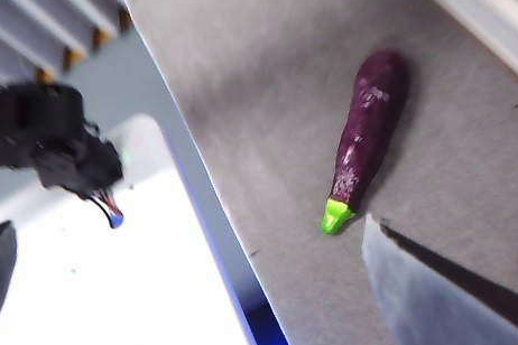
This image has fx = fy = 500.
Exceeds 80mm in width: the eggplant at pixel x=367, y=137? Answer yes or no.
No
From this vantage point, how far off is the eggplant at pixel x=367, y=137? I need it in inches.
16.4
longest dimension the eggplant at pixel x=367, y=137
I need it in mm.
151
